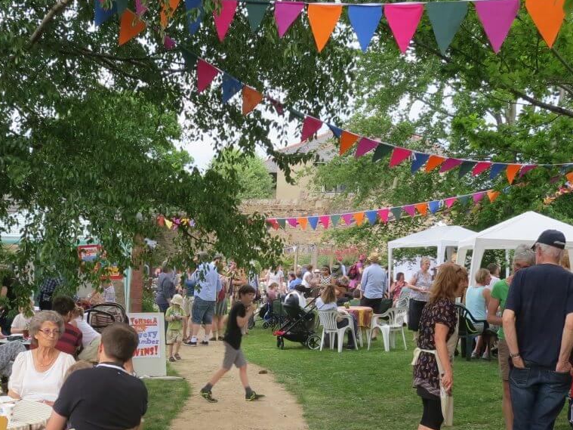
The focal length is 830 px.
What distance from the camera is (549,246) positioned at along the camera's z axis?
518 cm

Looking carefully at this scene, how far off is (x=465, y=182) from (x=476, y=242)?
719 cm

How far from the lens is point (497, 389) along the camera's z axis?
982cm

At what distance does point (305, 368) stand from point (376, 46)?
5.01 m

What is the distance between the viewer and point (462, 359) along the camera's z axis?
1293 cm

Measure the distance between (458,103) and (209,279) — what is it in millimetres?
10927

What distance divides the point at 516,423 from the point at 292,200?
4067cm

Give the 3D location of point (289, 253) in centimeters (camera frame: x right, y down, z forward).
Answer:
(12, 175, 3804)

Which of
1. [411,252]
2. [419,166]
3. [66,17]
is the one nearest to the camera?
[66,17]

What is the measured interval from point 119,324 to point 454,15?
3.03m

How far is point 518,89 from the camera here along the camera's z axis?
10308 millimetres

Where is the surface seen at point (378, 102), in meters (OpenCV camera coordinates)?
(2.75, -3.38, 25.03)

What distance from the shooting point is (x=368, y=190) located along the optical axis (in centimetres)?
2703

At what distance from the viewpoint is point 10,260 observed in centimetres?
724

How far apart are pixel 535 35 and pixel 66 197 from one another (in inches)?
241

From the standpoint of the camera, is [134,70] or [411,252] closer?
[134,70]

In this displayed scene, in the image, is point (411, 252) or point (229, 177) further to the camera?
point (411, 252)

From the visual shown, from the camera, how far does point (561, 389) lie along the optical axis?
16.7ft

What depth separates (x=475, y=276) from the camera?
13.9m

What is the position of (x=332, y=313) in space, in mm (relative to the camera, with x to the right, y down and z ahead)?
(801, 1734, 14717)

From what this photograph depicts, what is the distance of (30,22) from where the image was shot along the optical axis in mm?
6622

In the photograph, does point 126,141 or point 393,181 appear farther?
point 393,181

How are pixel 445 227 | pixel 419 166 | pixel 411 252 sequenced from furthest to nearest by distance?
1. pixel 411 252
2. pixel 445 227
3. pixel 419 166
